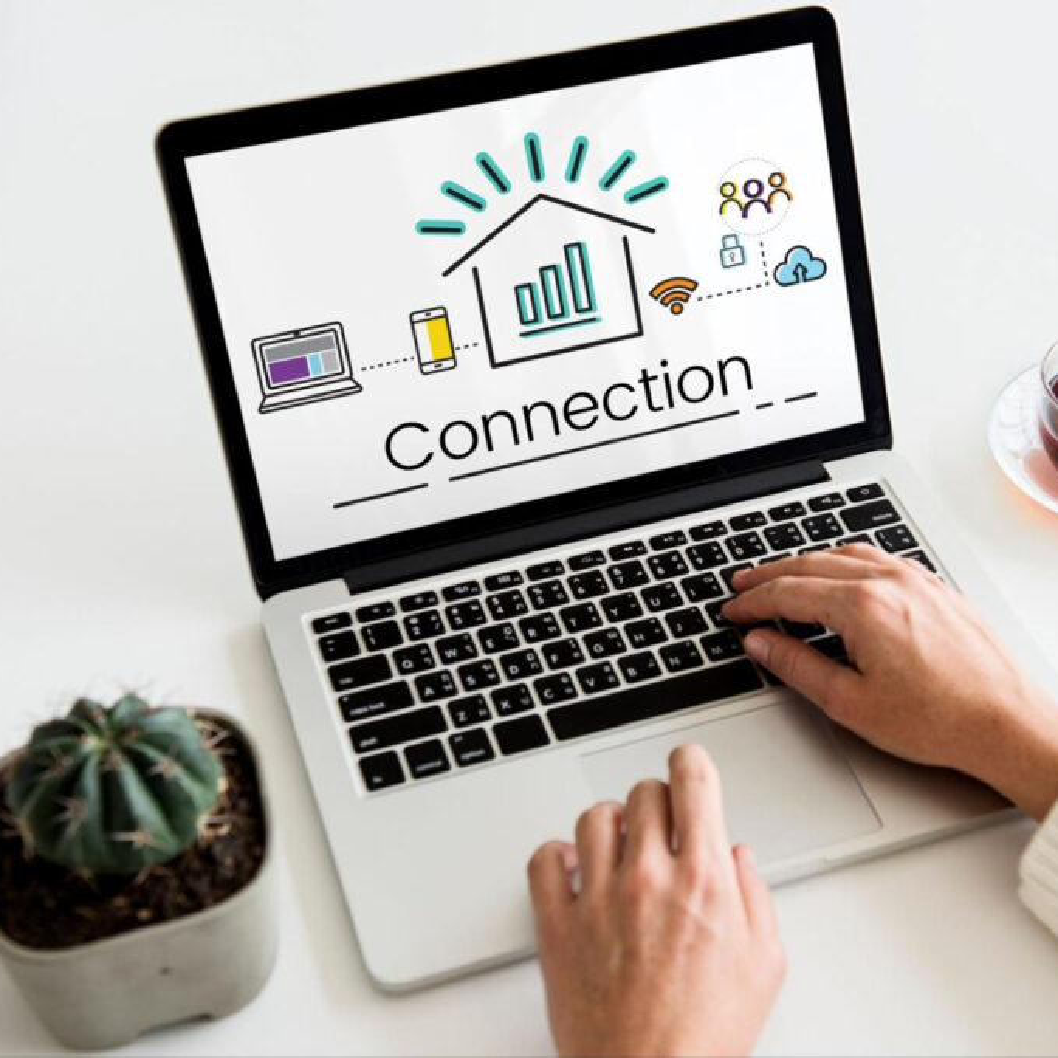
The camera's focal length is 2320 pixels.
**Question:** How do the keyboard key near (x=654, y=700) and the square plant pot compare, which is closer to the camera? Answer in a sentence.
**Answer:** Comparing the keyboard key near (x=654, y=700) and the square plant pot, the smaller distance from the camera belongs to the square plant pot.

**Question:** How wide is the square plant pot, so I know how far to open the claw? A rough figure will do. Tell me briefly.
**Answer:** For the square plant pot, the width is 10 cm.

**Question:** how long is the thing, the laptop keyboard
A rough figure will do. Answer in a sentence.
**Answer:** The maximum extent of the laptop keyboard is roughly 27 cm.

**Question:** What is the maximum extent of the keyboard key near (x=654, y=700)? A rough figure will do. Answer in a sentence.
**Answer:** The overall length of the keyboard key near (x=654, y=700) works out to 9 cm.

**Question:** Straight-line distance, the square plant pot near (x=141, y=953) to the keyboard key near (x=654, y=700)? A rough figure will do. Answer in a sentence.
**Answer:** The distance from the square plant pot near (x=141, y=953) to the keyboard key near (x=654, y=700) is 27 cm.

